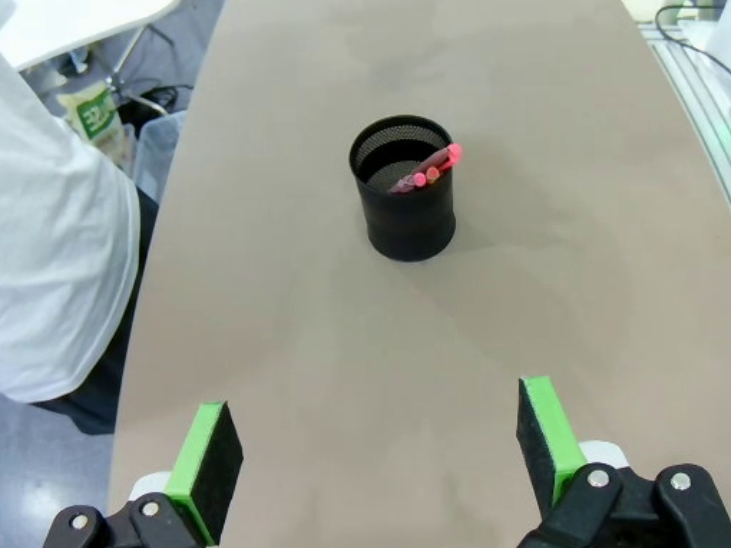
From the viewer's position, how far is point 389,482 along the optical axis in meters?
0.374

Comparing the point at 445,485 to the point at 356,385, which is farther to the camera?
the point at 356,385

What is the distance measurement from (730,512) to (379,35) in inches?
25.76

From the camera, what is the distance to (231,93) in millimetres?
617

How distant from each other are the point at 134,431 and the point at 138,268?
31.5cm

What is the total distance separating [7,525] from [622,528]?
197.1 centimetres

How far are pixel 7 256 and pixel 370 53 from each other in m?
0.489

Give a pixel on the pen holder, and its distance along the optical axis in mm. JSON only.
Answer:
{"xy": [404, 190], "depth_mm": 383}

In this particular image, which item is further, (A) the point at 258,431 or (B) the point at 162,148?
(B) the point at 162,148

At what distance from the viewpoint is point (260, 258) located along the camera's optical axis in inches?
19.23

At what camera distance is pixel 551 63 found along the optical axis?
559 mm

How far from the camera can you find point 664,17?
0.772m

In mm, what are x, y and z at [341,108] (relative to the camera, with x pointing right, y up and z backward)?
(-27, 189, -572)

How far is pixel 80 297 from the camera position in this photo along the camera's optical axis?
0.554 metres

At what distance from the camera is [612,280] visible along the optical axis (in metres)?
0.421

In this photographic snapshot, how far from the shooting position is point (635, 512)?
86 millimetres

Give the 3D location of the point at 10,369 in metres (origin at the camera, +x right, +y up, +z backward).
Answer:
(-0.424, -0.117, -0.514)

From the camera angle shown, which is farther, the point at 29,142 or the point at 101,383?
the point at 101,383
